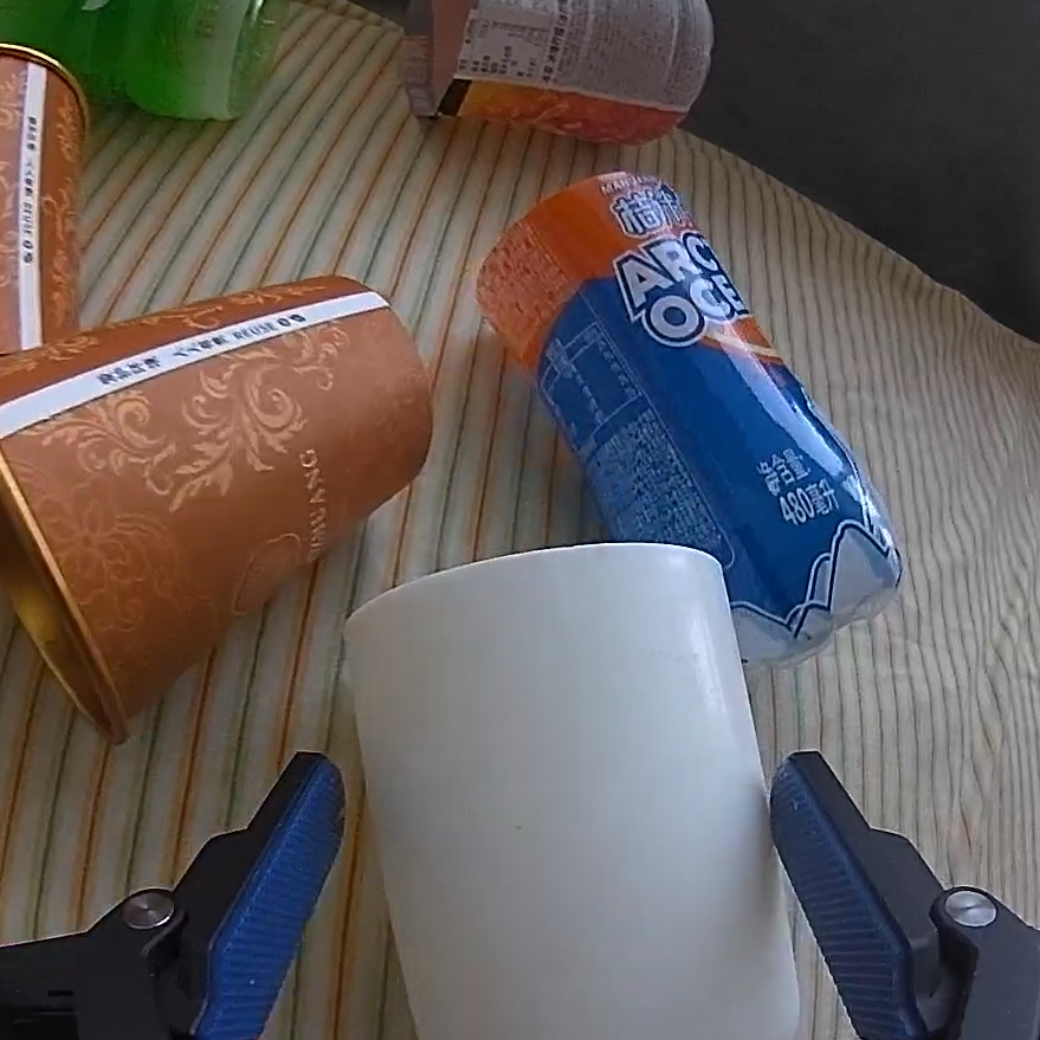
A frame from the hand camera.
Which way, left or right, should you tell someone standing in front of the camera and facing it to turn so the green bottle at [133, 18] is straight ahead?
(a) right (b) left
(a) right
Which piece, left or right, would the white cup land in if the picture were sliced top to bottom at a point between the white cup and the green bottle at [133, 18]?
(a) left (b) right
(b) right
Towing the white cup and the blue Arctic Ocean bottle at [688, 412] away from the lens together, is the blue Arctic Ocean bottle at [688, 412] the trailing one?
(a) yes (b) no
(b) no
